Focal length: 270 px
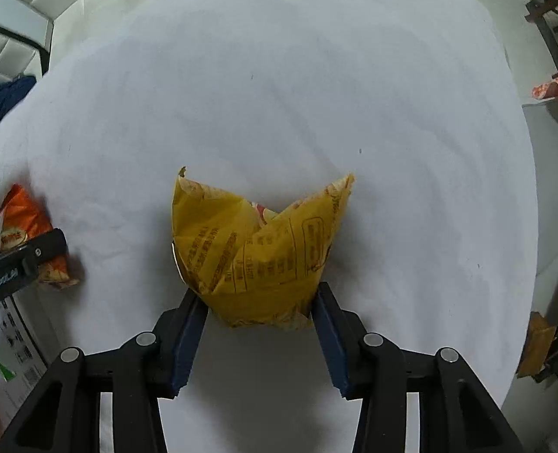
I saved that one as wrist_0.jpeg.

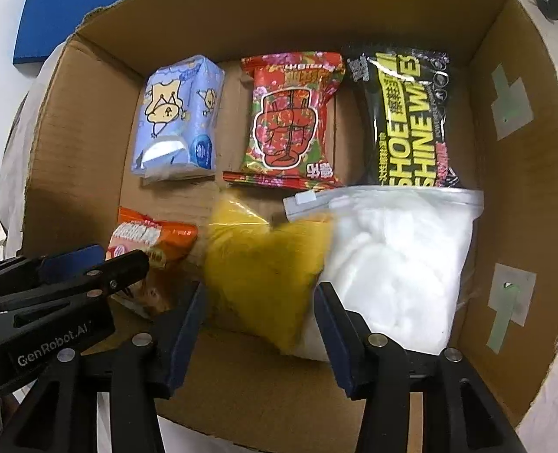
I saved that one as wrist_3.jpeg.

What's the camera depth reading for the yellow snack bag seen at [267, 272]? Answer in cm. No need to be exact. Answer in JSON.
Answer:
{"value_cm": 14}
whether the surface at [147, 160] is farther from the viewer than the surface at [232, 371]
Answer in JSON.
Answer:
{"value": true}
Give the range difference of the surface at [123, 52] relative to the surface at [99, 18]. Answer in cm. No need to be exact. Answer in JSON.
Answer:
{"value_cm": 5}
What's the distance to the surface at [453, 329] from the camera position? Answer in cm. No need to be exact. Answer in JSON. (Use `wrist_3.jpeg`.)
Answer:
{"value_cm": 15}
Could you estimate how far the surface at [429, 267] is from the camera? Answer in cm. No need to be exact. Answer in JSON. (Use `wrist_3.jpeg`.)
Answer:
{"value_cm": 12}
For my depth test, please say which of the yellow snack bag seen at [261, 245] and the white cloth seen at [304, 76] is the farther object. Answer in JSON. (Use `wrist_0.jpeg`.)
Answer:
{"value": "white cloth"}
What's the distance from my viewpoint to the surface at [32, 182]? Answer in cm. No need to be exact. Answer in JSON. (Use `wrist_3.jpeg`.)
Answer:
{"value_cm": 13}
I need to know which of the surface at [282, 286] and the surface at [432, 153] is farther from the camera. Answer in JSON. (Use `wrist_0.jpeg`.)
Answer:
{"value": "surface at [432, 153]"}
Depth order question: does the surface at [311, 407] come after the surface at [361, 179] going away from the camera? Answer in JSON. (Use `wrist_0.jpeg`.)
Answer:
{"value": true}
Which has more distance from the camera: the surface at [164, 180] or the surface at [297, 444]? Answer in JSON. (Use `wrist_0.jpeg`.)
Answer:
{"value": "surface at [297, 444]"}
